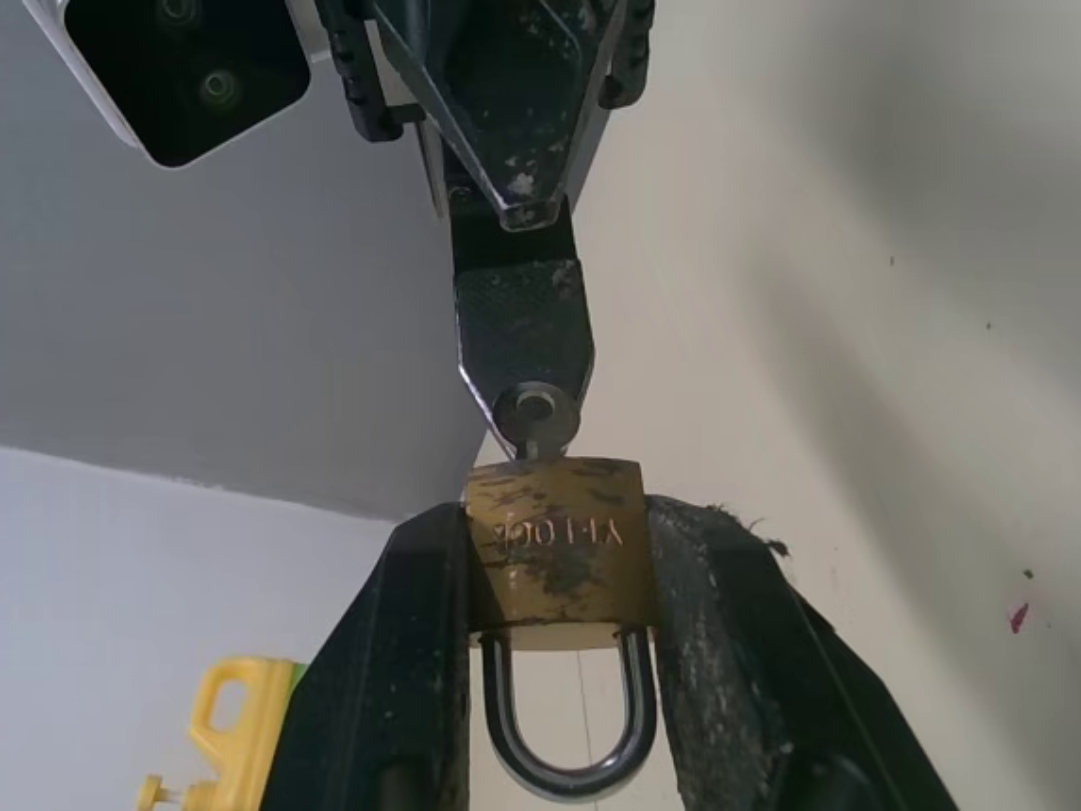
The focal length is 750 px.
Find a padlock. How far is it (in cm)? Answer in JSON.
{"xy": [565, 579], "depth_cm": 8.9}
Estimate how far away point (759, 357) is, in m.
0.271
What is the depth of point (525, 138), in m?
0.081
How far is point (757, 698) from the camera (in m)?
0.062
